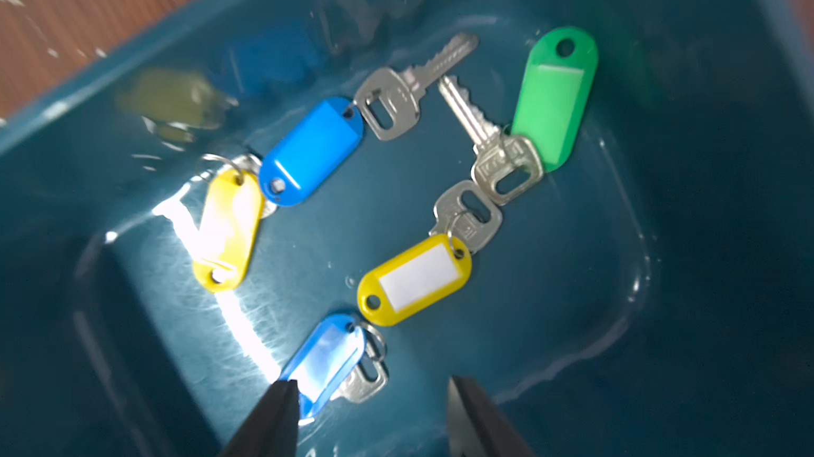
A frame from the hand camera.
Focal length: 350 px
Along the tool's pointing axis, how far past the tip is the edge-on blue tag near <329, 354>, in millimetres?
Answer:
42 millimetres
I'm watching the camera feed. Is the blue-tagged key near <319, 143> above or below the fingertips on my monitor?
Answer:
Above
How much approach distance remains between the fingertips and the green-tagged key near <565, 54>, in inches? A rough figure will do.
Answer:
3 inches
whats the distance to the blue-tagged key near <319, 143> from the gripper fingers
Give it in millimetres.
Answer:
86 millimetres
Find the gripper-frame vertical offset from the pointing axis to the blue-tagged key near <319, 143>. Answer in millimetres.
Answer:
44 millimetres up
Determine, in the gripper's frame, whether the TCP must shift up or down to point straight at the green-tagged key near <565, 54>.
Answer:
Up
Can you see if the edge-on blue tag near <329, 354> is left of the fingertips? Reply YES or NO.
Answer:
YES
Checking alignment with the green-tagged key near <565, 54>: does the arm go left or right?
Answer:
Right
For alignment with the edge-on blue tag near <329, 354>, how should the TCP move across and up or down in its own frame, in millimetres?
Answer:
13 millimetres to the left, then 31 millimetres down
